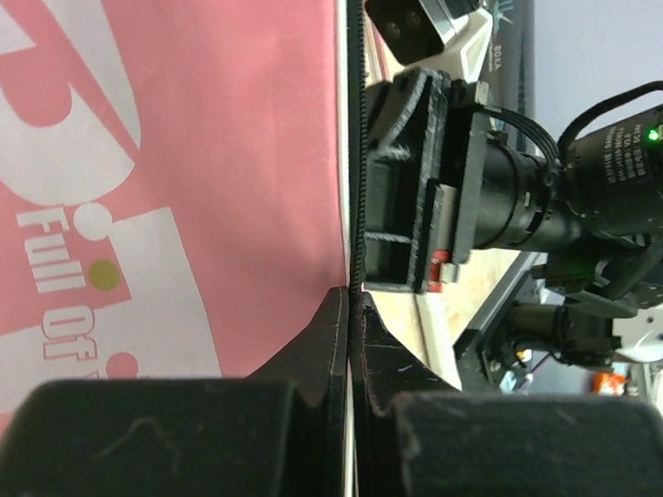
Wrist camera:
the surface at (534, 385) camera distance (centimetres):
66.6
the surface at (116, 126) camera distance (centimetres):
16.0
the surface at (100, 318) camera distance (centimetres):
16.9
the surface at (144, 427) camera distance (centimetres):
3.3
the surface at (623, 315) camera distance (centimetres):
27.8
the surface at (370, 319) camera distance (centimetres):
11.5
